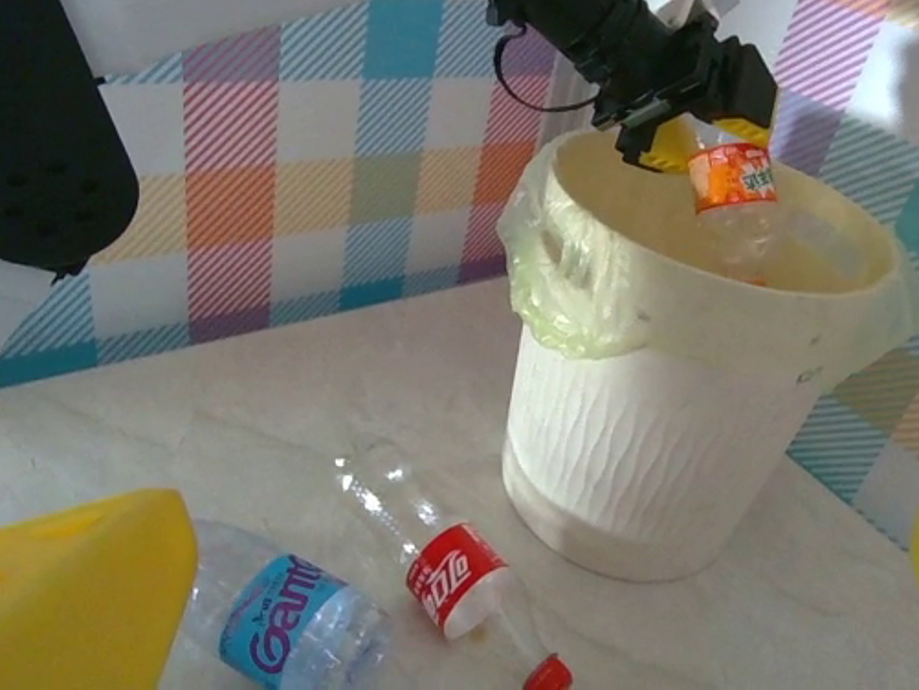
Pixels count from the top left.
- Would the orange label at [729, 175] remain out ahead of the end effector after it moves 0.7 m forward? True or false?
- False.
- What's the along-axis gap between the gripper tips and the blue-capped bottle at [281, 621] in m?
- 0.214 m.
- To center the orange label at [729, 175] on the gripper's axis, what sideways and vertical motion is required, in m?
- Right 0.123 m, down 0.094 m.
